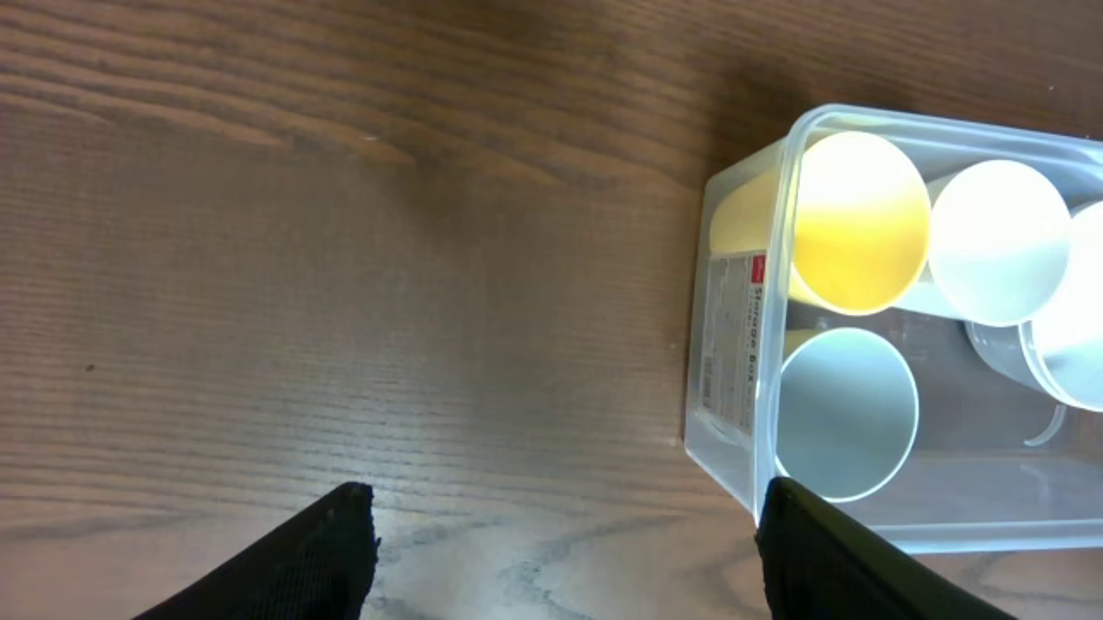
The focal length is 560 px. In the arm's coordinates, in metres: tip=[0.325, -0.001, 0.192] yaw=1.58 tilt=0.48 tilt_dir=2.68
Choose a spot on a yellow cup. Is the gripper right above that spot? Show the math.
Yellow cup: at (864, 200)
Where the gripper would land: (469, 372)
Gap right in the picture ≈ 0.169 m
Gap up in the picture ≈ 0.084 m
Picture right, in the arm's axes = (cos(yaw), sin(yaw)) = (cos(1.58), sin(1.58)) = (-0.009, 1.000)
Picture up, in the arm's axes = (-sin(yaw), cos(yaw)) = (-1.000, -0.009)
Move = gap right × picture right + gap up × picture up = 0.169 × (-0.009, 1.000) + 0.084 × (-1.000, -0.009) = (-0.086, 0.168) m
Target = tip + move = (0.325, -0.001) + (-0.086, 0.168) = (0.239, 0.167) m
Length of the move = √((-0.086)² + 0.168²) = 0.189 m
Lined up (within 0.02 m)? 0.189 ≥ 0.02, so no
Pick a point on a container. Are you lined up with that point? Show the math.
Container: at (993, 489)
Where the gripper would land: (469, 372)
Gap right in the picture ≈ 0.319 m
Gap up in the picture ≈ -0.075 m
Picture right, in the arm's axes = (cos(yaw), sin(yaw)) = (cos(1.58), sin(1.58)) = (-0.009, 1.000)
Picture up, in the arm's axes = (-sin(yaw), cos(yaw)) = (-1.000, -0.009)
Move = gap right × picture right + gap up × picture up = 0.319 × (-0.009, 1.000) + (-0.075) × (-1.000, -0.009) = (0.072, 0.320) m
Target = tip + move = (0.325, -0.001) + (0.072, 0.320) = (0.397, 0.319) m
Length of the move = √(0.072² + 0.320²) = 0.328 m
Lined up (within 0.02 m)? 0.328 ≥ 0.02, so no
